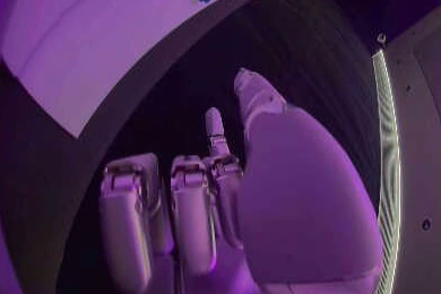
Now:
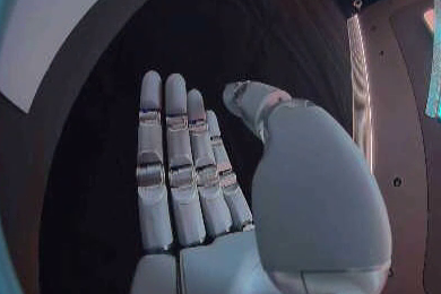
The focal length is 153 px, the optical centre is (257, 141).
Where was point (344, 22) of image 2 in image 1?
[369, 59]
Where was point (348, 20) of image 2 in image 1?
[374, 57]
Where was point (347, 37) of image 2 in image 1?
[373, 75]
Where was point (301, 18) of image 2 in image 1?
[326, 59]
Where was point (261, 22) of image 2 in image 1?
[288, 64]
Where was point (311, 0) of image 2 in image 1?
[336, 40]
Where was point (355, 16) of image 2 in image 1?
[380, 52]
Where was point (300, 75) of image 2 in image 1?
[326, 116]
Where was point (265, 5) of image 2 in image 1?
[291, 47]
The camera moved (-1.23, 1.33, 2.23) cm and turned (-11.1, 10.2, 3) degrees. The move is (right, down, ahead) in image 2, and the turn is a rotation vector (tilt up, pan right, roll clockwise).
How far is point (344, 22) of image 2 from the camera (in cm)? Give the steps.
In image 1: (369, 59)
Lens distortion: too large to triangulate
Estimated depth ≈ 188.3 cm
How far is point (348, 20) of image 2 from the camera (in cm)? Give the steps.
In image 1: (374, 57)
Lens distortion: too large to triangulate
Estimated depth ≈ 200.7 cm
